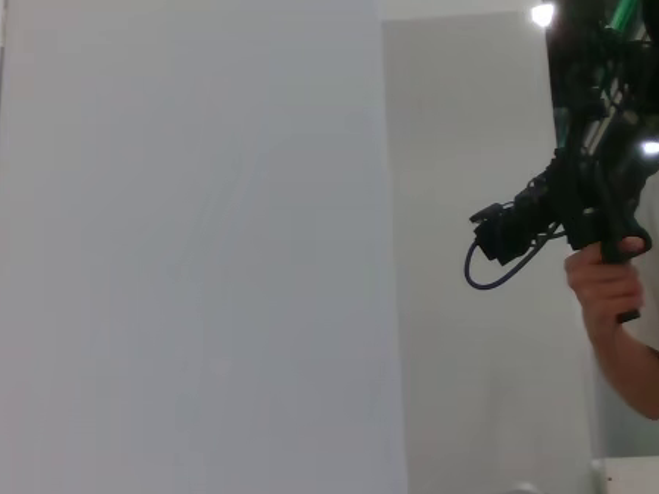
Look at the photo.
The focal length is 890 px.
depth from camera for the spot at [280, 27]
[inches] Around 38.1 inches
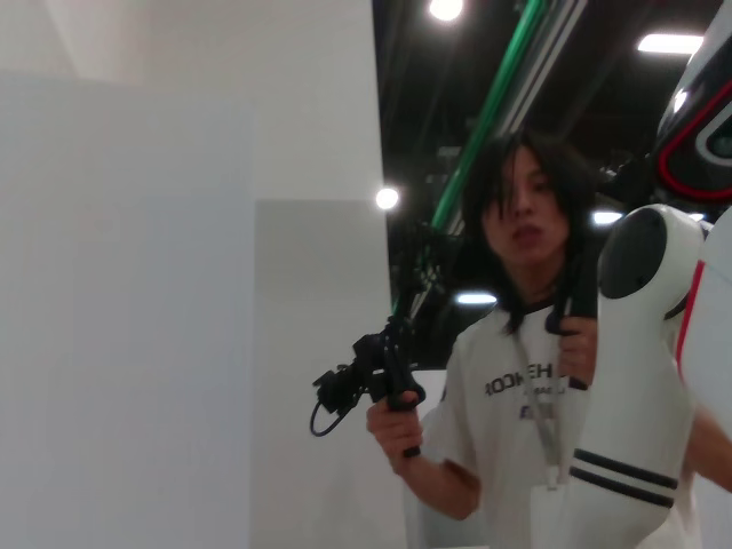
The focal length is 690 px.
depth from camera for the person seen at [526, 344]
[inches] Around 45.8 inches
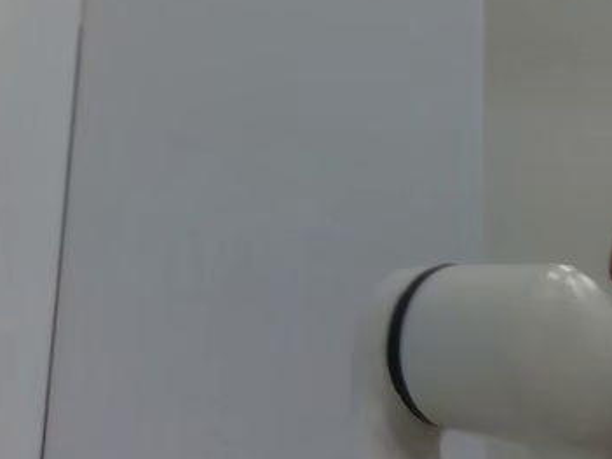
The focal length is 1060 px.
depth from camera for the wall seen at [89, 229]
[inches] Around 39.7 inches
